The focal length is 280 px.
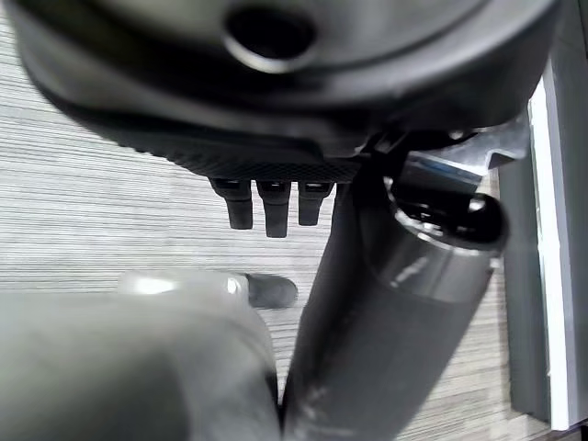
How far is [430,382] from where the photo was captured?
0.068 meters

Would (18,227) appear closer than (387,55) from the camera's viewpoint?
No

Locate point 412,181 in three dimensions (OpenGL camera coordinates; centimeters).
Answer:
(2.2, 1.0, -5.8)

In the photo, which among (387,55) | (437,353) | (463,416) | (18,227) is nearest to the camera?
(387,55)

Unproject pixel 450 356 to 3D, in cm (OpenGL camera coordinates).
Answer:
(3.4, -3.0, -6.6)

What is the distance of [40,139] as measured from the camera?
0.499 metres

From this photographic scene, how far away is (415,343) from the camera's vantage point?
0.202 ft

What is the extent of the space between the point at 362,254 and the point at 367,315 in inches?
0.54

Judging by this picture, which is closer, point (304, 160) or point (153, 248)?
point (304, 160)

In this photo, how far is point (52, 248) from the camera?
1.609 feet

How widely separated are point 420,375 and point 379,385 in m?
0.010

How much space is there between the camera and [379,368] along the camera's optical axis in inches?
2.66

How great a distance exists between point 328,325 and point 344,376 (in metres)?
0.015

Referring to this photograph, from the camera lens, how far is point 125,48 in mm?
45

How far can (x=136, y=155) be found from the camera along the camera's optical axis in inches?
21.49

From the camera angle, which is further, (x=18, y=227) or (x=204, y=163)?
(x=18, y=227)

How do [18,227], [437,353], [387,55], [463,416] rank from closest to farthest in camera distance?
[387,55] → [437,353] → [18,227] → [463,416]

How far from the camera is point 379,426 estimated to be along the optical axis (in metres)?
0.075

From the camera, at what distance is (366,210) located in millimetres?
61

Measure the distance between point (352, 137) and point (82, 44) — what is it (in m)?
0.048

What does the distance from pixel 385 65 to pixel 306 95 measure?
1.4 centimetres

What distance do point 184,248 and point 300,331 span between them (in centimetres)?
52.9

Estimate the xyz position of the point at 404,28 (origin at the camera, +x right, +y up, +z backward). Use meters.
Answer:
(0.014, 0.028, -0.039)
